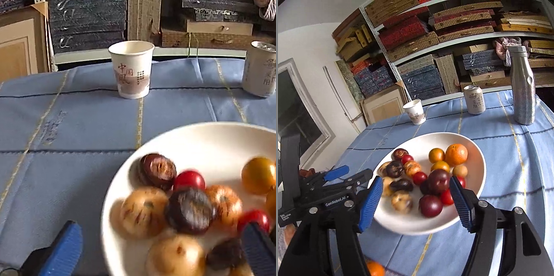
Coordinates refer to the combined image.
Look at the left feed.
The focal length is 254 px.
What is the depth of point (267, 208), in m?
0.224
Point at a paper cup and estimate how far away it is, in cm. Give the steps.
Location: (131, 68)
Endpoints: (113, 70), (151, 70)
Apparent size = 151 − 113 = 38 px
True size ≈ 6.0 cm
Depth = focal length × true size / apparent size = 254 × 6.0 / 38 = 40.1 cm
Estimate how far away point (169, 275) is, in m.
0.162
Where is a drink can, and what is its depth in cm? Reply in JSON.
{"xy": [261, 68], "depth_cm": 38.4}
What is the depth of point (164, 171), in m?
0.244
